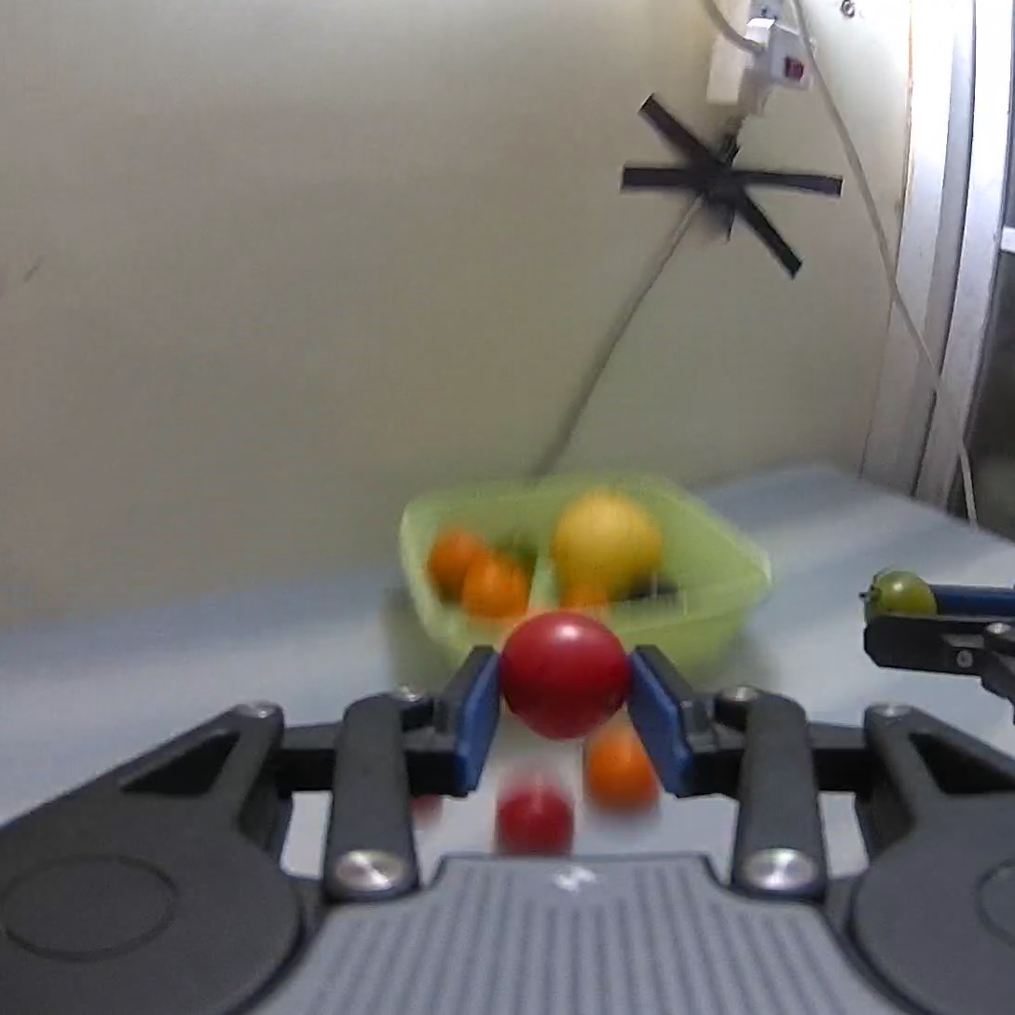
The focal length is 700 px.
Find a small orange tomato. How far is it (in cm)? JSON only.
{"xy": [499, 586], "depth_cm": 38.6}
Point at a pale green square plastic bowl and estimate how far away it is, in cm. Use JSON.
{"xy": [716, 561], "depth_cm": 40.0}
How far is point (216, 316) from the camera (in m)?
0.366
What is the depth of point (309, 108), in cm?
34.3
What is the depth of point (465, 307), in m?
0.446
